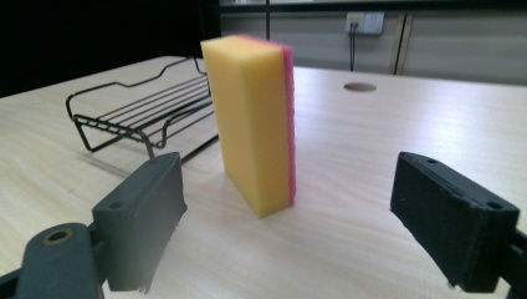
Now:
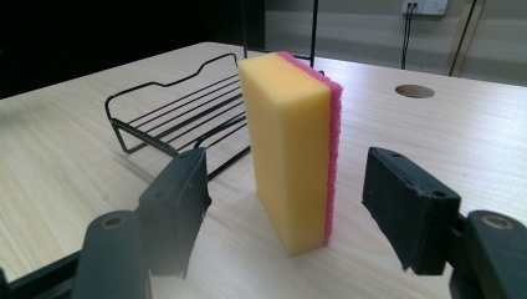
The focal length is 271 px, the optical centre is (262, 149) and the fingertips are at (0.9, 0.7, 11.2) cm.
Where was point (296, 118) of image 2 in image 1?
[257, 72]
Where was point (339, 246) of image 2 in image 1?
[304, 204]
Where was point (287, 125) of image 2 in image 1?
[250, 78]
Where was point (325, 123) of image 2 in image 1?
[281, 80]
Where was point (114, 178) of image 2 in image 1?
[79, 174]
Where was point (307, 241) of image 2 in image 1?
[275, 203]
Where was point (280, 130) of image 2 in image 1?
[243, 84]
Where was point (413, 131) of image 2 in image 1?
[362, 116]
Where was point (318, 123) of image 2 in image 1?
[276, 79]
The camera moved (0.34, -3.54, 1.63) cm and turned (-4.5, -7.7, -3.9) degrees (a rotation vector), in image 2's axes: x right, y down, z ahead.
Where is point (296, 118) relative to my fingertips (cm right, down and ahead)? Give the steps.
Same point in image 1: (257, 72)
Lens distortion: small
With the camera's turn undone = (257, 72) rotated by (4.5, 7.7, 3.9) degrees = (300, 49)
Parallax in y = 49 − 118 = -69 px
Pixels from centre = 49 − 149 = -100 px
Depth = (focal length × move down − pixels from centre × move ahead) / parallax = (271 × (-3.54) − (-100) × 1.63) / (-69) = (-959.34 − (-163)) / (-69) = -796.34 / (-69) = 11.5 cm
Right of the camera = (x − centre x) × depth / focal length = (296 − 262) × 11.5 / 271 = 1.4 cm
Down from the camera = (y − centre y) × depth / focal length = (118 − 149) × 11.5 / 271 = -1.3 cm
Offset = (right, down, depth) − fingertips = (1.4, -1.3, 11.5) − (0.9, 0.7, 11.2) = (0.5, -2.0, 0.3) cm
Between the fingers? maybe
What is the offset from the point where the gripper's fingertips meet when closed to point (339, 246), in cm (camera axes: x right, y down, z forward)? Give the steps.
Same point in image 1: (304, 204)
Lens distortion: small
With the camera's turn undone = (304, 204) rotated by (4.5, 7.7, 3.9) degrees = (338, 187)
Parallax in y = 187 − 246 = -59 px
Pixels from centre = 187 − 149 = 38 px
Depth = (focal length × move down − pixels from centre × move ahead) / parallax = (271 × (-3.54) − 38 × 1.63) / (-59) = (-959.34 − 61.94) / (-59) = -1021.28 / (-59) = 17.3 cm
Right of the camera = (x − centre x) × depth / focal length = (339 − 262) × 17.3 / 271 = 4.9 cm
Down from the camera = (y − centre y) × depth / focal length = (246 − 149) × 17.3 / 271 = 6.2 cm
Offset = (right, down, depth) − fingertips = (4.9, 6.2, 17.3) − (0.9, 0.7, 11.2) = (4.0, 5.5, 6.1) cm
Between the fingers? no
